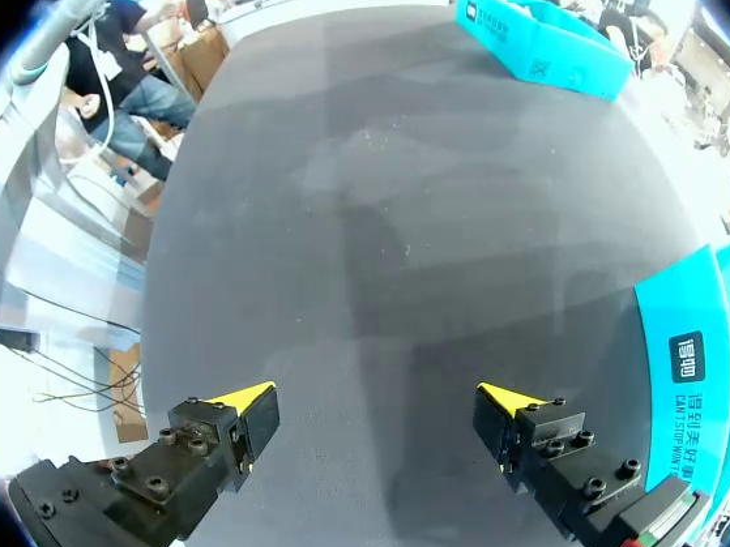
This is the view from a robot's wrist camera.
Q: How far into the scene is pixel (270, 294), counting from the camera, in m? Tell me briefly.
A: Pixel (270, 294) sits 0.271 m from the camera.
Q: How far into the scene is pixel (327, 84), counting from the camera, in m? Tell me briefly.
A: Pixel (327, 84) sits 0.389 m from the camera.
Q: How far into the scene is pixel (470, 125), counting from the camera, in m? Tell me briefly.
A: Pixel (470, 125) sits 0.322 m from the camera.
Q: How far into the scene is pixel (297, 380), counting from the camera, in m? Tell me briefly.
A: Pixel (297, 380) sits 0.239 m from the camera.
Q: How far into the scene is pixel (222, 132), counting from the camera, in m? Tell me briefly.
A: Pixel (222, 132) sits 0.381 m from the camera.
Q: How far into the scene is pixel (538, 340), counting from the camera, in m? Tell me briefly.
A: Pixel (538, 340) sits 0.224 m from the camera.
